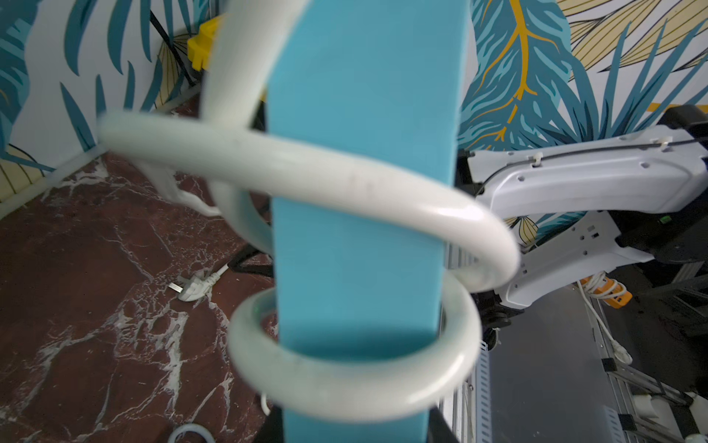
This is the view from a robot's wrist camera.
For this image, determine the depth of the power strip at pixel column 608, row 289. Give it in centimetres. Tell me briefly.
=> The power strip at pixel column 608, row 289 lies at roughly 73.1 cm from the camera.
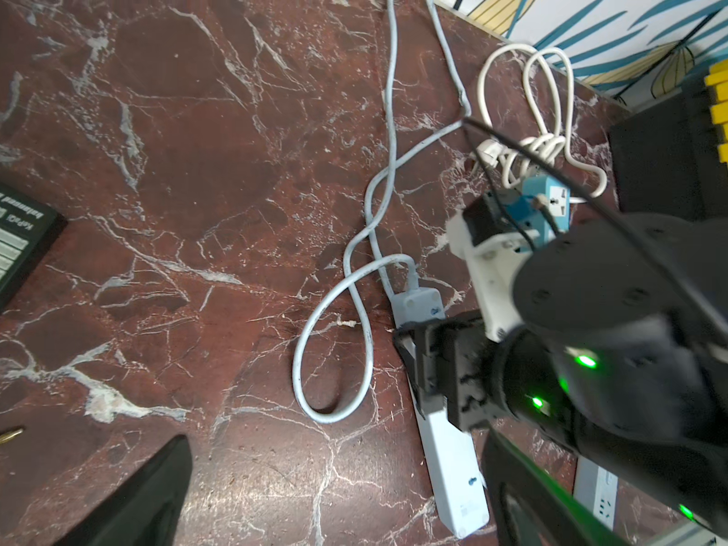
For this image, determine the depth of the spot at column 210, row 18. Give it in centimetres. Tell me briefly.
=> The spot at column 210, row 18 lies at roughly 26.9 cm from the camera.
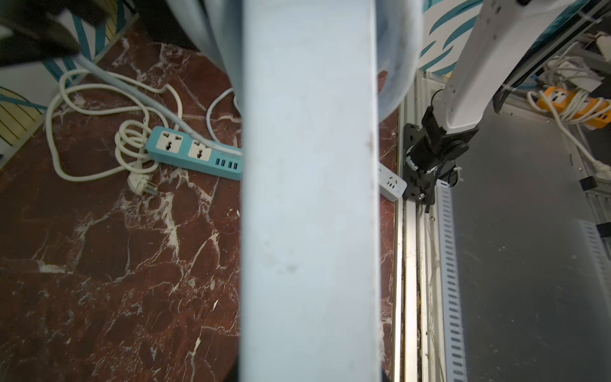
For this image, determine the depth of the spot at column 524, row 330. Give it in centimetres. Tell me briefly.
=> The spot at column 524, row 330 lies at roughly 40.4 cm from the camera.
